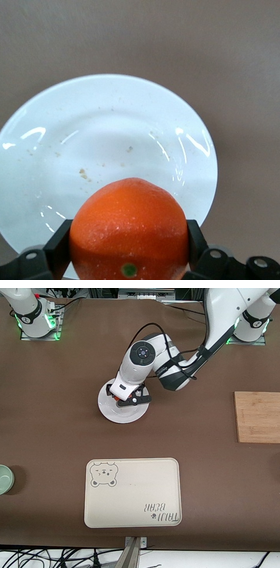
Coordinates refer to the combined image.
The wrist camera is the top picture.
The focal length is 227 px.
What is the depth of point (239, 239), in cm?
32.6
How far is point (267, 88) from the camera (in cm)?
26.7
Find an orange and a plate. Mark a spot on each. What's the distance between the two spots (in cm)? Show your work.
Orange: pixel (129, 230), depth ≈ 11.3 cm
Plate: pixel (103, 146), depth ≈ 24.2 cm
Offset in the image plane ≈ 5.4 cm
Depth offset = 24.2 - 11.3 = 12.9 cm
Distance = √(offset in the image plane² + depth offset²) = √(5.4² + 12.9²) = 14.0 cm
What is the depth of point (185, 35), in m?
0.23
